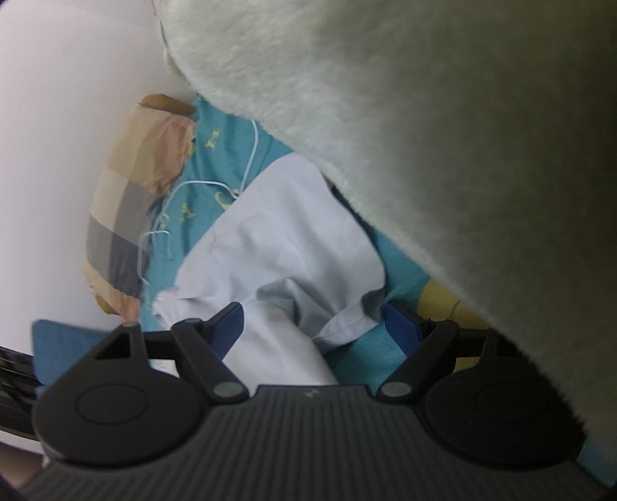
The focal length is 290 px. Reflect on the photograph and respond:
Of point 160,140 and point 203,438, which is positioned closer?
point 203,438

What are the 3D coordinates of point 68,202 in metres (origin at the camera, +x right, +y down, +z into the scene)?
(-0.954, -0.144, 0.810)

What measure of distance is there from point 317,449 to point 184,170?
70.5 centimetres

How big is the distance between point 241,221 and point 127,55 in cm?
107.0

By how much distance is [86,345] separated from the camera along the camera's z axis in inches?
36.97

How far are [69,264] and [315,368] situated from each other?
1242 mm

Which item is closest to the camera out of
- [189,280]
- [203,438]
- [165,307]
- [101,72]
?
[203,438]

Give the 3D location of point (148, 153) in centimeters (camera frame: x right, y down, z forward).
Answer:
(-48.3, -25.0, 71.5)

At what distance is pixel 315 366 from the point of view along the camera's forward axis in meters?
0.15

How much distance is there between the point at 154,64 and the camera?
840 millimetres

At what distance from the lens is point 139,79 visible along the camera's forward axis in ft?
2.72

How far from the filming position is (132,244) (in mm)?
735

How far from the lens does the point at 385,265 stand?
0.17 metres

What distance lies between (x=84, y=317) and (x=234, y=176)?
46.65 inches

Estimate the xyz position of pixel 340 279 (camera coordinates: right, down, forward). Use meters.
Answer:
(0.018, 0.027, 0.190)

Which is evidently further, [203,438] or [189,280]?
[189,280]

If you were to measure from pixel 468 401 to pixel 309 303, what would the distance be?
14.8 centimetres

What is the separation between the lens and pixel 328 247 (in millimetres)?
202

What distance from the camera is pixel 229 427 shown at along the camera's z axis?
1.73 inches

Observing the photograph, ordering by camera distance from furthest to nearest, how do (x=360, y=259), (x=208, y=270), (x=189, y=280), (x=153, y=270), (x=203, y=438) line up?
(x=153, y=270), (x=189, y=280), (x=208, y=270), (x=360, y=259), (x=203, y=438)

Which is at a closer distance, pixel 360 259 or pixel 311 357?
pixel 311 357

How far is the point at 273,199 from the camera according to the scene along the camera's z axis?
248mm
